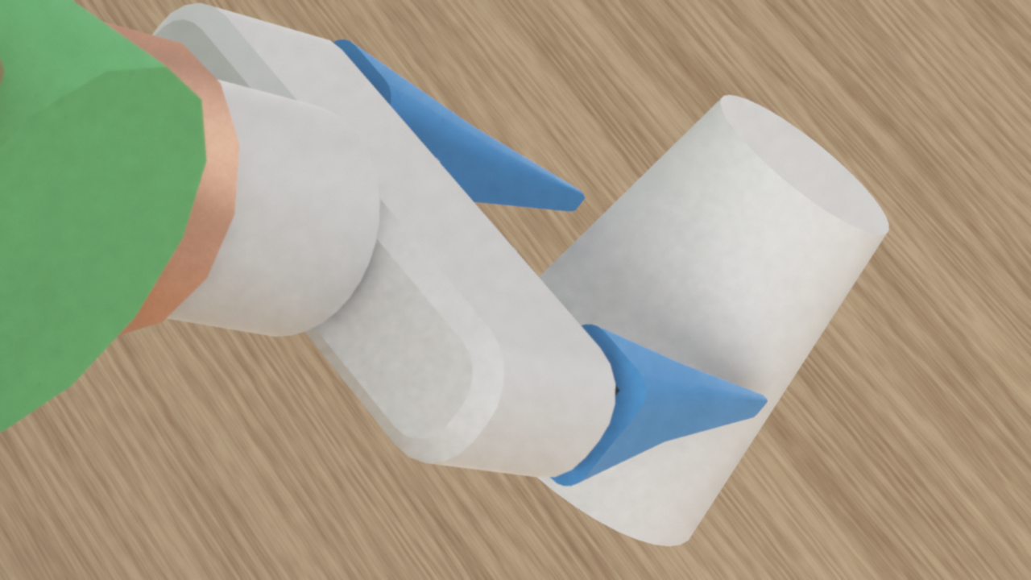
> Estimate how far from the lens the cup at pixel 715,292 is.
about 33.6 inches
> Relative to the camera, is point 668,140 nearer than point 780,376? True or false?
false
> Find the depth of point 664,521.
about 34.6 inches
